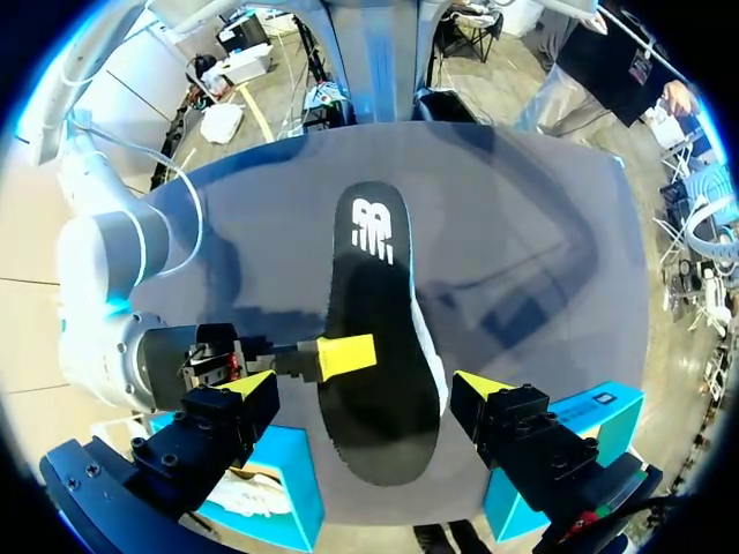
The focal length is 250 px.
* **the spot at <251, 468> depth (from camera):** 16.8 in
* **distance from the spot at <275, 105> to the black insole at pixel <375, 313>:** 75.6 in
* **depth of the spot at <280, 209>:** 18.2 in
